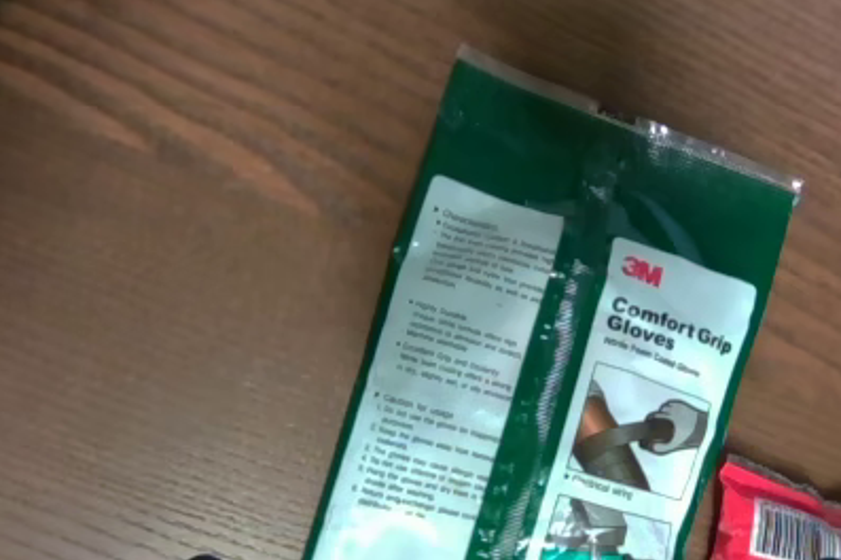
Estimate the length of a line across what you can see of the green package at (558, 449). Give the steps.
True size ≈ 13.1 cm
Edge pixels: (355, 389), (702, 492)
Size in the image = sqrt((702 - 355)^2 + (492 - 389)^2) = 362 px
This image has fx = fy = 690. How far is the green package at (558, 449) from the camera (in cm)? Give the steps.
Distance = focal length * true size / size in the image = 690 * 13.1 / 362 = 25.0 cm
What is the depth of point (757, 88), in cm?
27.9
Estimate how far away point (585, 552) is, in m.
0.240
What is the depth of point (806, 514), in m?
0.251
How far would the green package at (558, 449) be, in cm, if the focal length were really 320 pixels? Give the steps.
Distance = focal length * true size / size in the image = 320 * 13.1 / 362 = 11.6 cm
